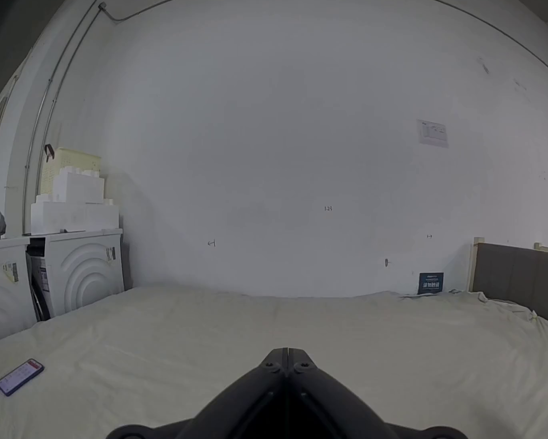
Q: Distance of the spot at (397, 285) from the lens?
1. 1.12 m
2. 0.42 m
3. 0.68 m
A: 1
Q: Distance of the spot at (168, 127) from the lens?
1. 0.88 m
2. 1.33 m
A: 2
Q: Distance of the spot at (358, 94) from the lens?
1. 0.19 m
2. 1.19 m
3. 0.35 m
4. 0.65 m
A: 2
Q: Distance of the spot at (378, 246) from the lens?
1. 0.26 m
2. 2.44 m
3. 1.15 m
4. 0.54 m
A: 3
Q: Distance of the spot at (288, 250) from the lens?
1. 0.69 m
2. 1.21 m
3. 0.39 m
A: 2
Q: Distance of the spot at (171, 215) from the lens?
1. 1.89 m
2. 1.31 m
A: 2
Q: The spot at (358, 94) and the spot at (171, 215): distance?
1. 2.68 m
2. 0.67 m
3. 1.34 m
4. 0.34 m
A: 3
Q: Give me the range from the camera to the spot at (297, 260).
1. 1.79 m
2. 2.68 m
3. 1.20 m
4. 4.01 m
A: 3
